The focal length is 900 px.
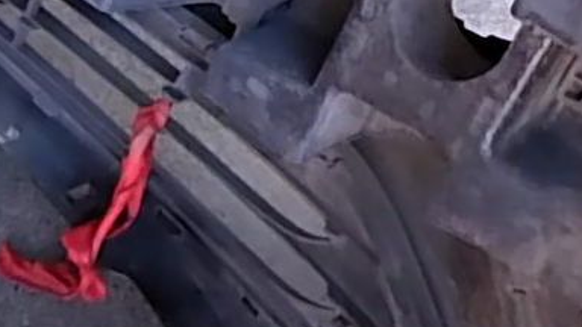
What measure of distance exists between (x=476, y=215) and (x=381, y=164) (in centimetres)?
15.3

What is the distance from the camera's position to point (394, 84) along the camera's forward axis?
393mm

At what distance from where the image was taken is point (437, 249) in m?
0.515

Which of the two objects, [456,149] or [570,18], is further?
[456,149]

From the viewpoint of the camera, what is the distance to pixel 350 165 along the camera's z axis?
0.515 metres

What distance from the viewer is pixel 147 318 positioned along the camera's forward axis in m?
0.629

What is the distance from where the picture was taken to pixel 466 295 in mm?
500

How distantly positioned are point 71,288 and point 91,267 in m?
0.040

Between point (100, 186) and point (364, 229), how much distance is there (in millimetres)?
221

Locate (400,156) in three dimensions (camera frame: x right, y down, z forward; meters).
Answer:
(0.062, -0.004, 0.527)

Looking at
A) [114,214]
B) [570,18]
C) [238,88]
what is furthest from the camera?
[114,214]

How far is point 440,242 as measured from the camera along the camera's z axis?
1.685ft

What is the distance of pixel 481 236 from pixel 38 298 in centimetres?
36.1

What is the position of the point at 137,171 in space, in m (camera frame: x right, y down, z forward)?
(-0.099, 0.006, 0.574)

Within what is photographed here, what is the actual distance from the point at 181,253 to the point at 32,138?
151mm

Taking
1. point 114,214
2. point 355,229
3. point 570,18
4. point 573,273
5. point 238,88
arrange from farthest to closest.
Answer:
1. point 114,214
2. point 355,229
3. point 238,88
4. point 573,273
5. point 570,18

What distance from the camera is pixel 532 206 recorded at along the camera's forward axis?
1.197ft

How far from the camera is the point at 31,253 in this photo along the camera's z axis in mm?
649

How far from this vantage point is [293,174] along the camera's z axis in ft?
1.799

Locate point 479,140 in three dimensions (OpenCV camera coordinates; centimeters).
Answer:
(7.5, -1.0, 37.3)

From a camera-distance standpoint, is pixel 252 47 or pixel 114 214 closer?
pixel 252 47

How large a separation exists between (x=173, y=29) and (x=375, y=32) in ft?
0.718
